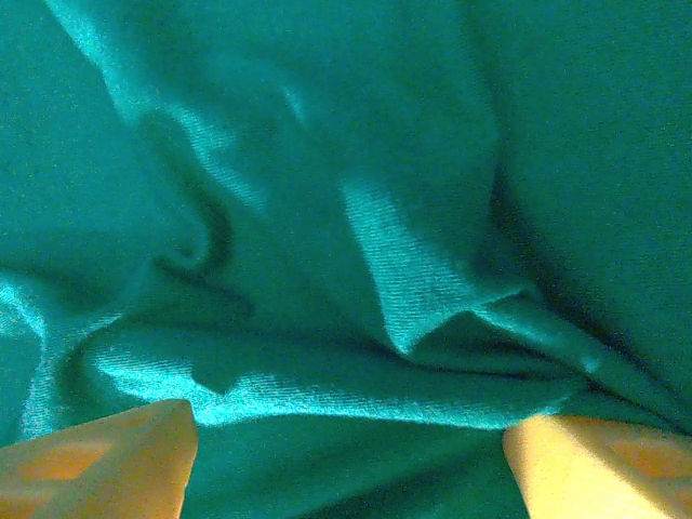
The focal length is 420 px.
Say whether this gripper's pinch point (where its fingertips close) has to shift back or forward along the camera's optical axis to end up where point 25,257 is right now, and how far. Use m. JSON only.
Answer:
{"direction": "forward", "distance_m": 0.029}

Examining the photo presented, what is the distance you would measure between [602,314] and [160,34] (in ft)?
0.389

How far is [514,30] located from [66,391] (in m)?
0.139

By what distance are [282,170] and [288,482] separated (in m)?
0.076

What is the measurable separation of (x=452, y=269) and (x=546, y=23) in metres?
0.052

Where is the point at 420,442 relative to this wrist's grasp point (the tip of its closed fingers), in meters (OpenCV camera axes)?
(0.015, 0.006, 0.003)

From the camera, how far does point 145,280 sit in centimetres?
10.6

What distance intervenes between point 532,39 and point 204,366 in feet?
0.323

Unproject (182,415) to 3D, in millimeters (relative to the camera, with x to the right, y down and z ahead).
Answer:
(-34, 32, 88)

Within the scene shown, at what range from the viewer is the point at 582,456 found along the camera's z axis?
0.067 m

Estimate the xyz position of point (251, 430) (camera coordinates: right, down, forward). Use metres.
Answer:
(-0.024, 0.042, 0.107)

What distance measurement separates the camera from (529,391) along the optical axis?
0.264 ft

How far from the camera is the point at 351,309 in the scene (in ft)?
0.315

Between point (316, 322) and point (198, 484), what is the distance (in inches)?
2.20

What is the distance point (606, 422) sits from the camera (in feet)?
0.250

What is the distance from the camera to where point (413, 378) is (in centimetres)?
8.7

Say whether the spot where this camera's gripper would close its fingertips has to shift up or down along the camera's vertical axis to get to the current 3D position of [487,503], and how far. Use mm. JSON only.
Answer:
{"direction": "down", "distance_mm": 18}

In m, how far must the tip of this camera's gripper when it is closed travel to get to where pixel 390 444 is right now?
0.012

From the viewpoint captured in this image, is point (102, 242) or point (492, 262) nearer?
point (492, 262)

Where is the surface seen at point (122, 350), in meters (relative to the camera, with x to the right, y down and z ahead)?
(-0.055, 0.021, 0.103)

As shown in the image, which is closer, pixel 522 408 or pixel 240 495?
pixel 522 408

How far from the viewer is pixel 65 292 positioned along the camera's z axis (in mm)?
116

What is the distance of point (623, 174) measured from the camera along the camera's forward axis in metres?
0.080

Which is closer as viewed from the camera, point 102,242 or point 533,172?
point 533,172

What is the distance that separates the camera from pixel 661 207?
0.079 m
